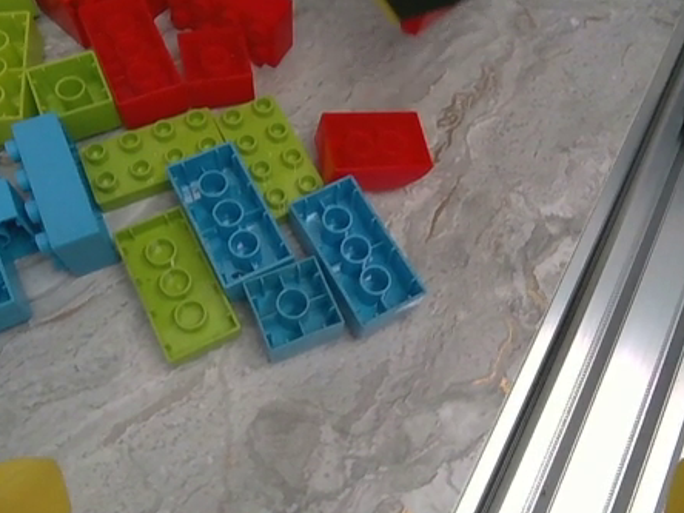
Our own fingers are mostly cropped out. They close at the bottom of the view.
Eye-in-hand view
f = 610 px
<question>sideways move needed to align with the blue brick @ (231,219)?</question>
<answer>58 mm to the left</answer>
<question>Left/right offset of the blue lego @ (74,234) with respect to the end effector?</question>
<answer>115 mm to the left</answer>
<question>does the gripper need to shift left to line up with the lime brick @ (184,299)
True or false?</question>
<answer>True</answer>
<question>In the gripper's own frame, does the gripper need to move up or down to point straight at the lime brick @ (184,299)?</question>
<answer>Down</answer>
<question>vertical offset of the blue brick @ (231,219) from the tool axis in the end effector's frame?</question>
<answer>24 mm down</answer>
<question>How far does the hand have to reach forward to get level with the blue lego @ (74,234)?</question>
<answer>150 mm</answer>
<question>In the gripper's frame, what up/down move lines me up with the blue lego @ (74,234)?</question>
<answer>20 mm down</answer>
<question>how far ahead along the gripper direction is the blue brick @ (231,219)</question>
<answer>178 mm</answer>
